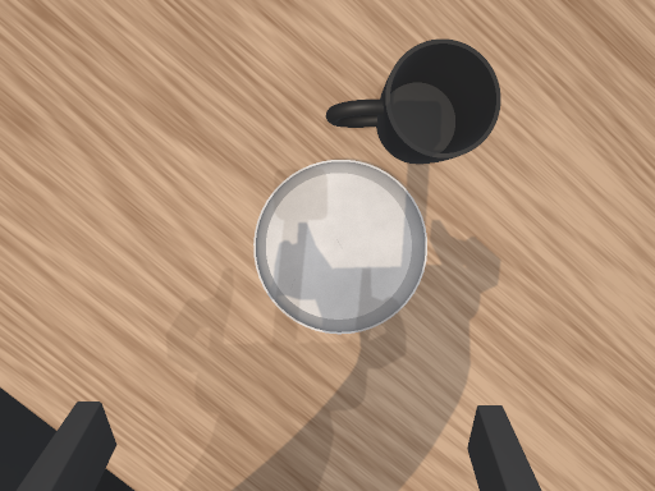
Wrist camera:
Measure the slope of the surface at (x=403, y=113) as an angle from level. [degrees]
~0°.
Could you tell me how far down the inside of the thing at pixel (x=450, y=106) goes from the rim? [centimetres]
~5.9cm.
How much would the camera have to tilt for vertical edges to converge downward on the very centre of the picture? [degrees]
~5°.
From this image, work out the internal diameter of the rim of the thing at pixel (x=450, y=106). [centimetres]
~6.9cm.
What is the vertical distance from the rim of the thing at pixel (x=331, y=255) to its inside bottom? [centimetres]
~1.5cm.
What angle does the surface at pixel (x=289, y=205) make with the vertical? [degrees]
~89°.
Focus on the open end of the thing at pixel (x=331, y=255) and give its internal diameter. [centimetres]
~12.5cm.
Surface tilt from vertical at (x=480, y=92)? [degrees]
~3°.
